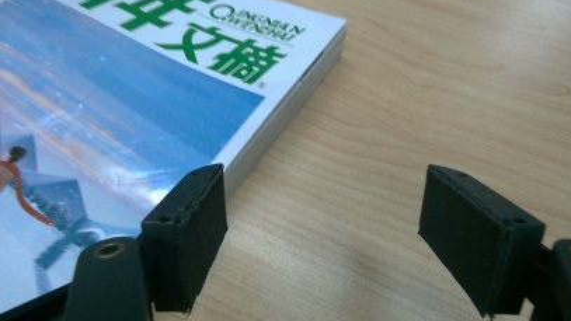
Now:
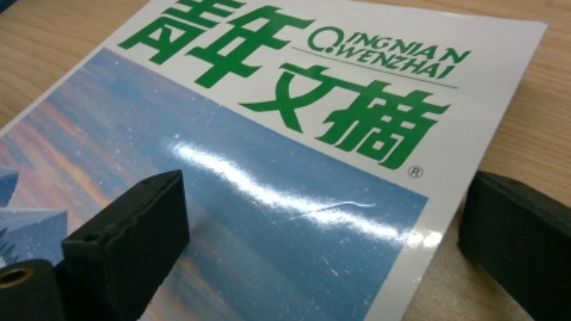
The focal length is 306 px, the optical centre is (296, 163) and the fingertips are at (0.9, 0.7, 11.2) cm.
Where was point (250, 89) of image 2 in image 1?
[163, 35]
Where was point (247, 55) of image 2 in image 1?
[163, 13]
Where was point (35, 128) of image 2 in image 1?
out of view
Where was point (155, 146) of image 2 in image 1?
[83, 63]
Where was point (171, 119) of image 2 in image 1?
[98, 47]
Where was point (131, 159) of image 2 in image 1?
[61, 69]
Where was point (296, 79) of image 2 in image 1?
[198, 33]
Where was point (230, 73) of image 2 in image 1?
[148, 23]
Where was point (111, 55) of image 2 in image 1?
out of view
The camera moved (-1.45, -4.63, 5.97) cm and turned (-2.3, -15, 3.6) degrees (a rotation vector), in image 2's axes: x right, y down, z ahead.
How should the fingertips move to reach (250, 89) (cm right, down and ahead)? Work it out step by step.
In image 1: (163, 35)
Lens distortion: small
Corrected for the turn = (163, 35) rotated by (2.3, 15, -3.6) degrees = (241, 36)
Parallax in y = 36 - 89 = -53 px
Pixels from centre = 36 - 163 = -127 px
Depth = (focal length * move down - pixels from centre * move ahead) / parallax = (306 * (-4.63) - (-127) * 5.97) / (-53) = (-1416.78 - (-758.19)) / (-53) = -658.59 / (-53) = 12.4 cm
Right of the camera = (x - centre x) * depth / focal length = (250 - 296) * 12.4 / 306 = -1.9 cm
Down from the camera = (y - centre y) * depth / focal length = (89 - 163) * 12.4 / 306 = -3.0 cm
Offset = (right, down, depth) - fingertips = (-1.9, -3.0, 12.4) - (0.9, 0.7, 11.2) = (-2.8, -3.7, 1.2) cm
Would closing now pinch that exact spot? no
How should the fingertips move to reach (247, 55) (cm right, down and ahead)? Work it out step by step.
In image 1: (163, 13)
Lens distortion: small
Corrected for the turn = (163, 13) rotated by (2.3, 15, -3.6) degrees = (240, 16)
Parallax in y = 16 - 55 = -39 px
Pixels from centre = 16 - 163 = -147 px
Depth = (focal length * move down - pixels from centre * move ahead) / parallax = (306 * (-4.63) - (-147) * 5.97) / (-39) = (-1416.78 - (-877.59)) / (-39) = -539.19 / (-39) = 13.8 cm
Right of the camera = (x - centre x) * depth / focal length = (247 - 296) * 13.8 / 306 = -2.2 cm
Down from the camera = (y - centre y) * depth / focal length = (55 - 163) * 13.8 / 306 = -4.9 cm
Offset = (right, down, depth) - fingertips = (-2.2, -4.9, 13.8) - (0.9, 0.7, 11.2) = (-3.1, -5.6, 2.6) cm
Would closing now pinch that exact spot? no
